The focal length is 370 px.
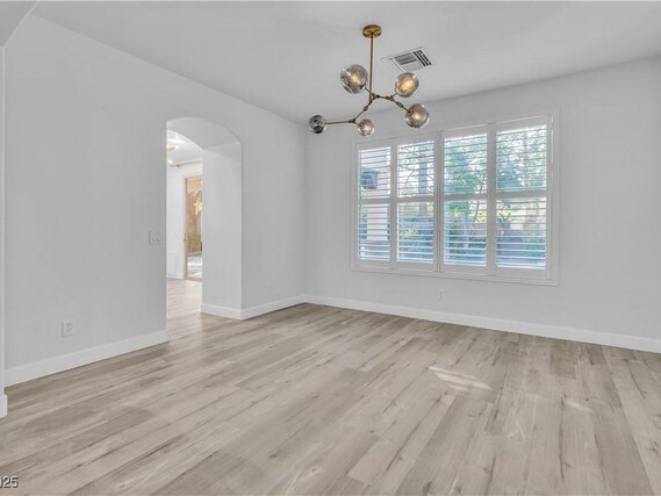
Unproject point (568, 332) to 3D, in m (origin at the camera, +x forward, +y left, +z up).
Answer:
(4.08, -2.62, -0.93)

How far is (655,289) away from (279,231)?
14.5 ft

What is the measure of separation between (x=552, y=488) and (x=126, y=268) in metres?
3.59

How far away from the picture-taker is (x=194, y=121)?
4369mm

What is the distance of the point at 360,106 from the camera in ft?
16.3

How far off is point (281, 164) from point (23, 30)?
10.5 ft

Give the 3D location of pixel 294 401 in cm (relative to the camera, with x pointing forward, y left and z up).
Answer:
(256, 26, -108)

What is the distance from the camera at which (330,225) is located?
580 cm

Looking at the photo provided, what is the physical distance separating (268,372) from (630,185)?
13.1 ft

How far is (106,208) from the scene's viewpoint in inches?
130

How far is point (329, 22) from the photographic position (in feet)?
9.66

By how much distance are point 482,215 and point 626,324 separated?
1810 mm

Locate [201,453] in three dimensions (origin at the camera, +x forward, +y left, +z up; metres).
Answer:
(1.94, 0.69, -1.10)

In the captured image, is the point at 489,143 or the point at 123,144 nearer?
the point at 123,144

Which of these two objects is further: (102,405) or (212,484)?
(102,405)

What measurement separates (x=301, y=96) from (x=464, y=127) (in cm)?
208

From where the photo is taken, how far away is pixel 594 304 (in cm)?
396

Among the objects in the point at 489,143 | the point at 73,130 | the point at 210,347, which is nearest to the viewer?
the point at 73,130

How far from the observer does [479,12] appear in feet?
9.37

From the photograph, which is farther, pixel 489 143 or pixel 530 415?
pixel 489 143

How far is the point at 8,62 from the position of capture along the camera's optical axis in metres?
2.69

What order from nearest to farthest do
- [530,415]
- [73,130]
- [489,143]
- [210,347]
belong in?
1. [530,415]
2. [73,130]
3. [210,347]
4. [489,143]

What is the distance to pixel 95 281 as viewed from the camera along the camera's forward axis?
3.23 metres
